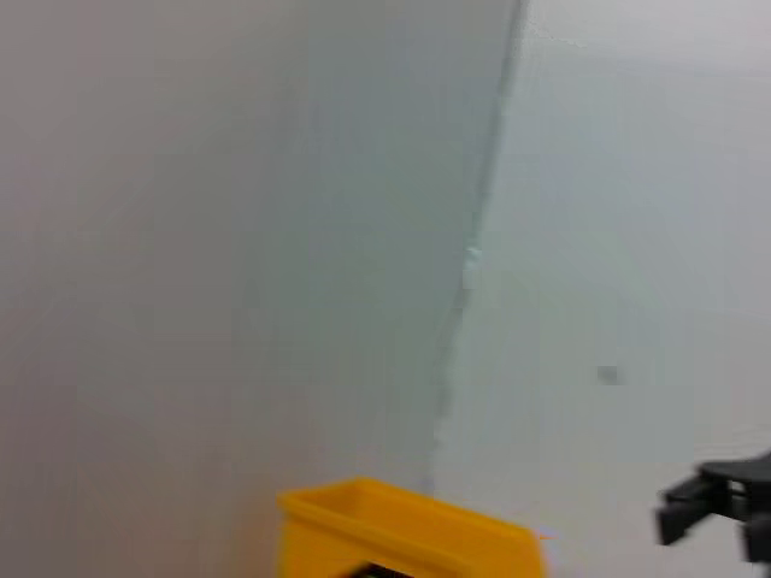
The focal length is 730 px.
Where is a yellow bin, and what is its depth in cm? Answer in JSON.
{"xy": [346, 526], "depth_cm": 59.3}
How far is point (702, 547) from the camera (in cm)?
83.8
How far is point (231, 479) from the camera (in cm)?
65.8
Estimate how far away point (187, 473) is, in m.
0.614
